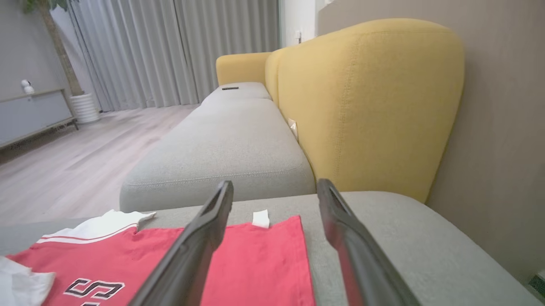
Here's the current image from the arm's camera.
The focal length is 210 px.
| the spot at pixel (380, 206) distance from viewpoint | 373 millimeters |
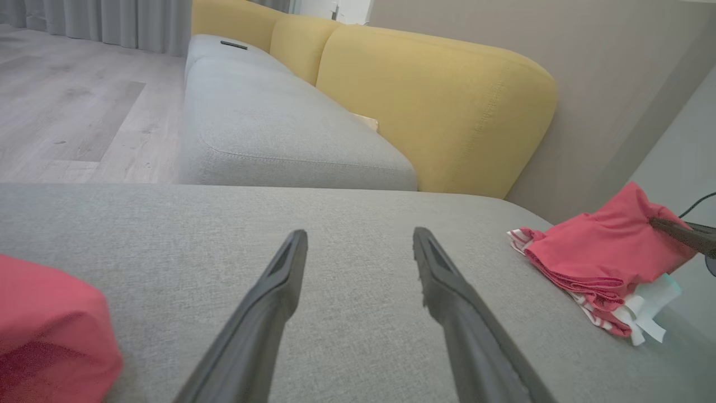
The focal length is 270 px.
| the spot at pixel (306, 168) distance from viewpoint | 576 millimeters |
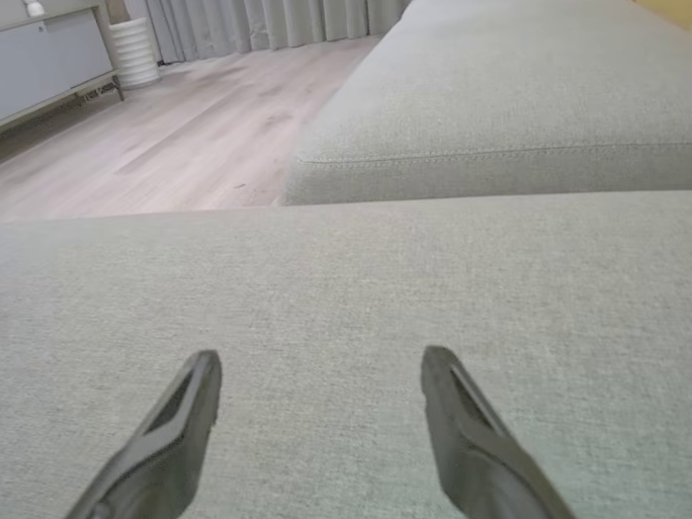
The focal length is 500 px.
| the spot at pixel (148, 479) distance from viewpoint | 71 millimeters |
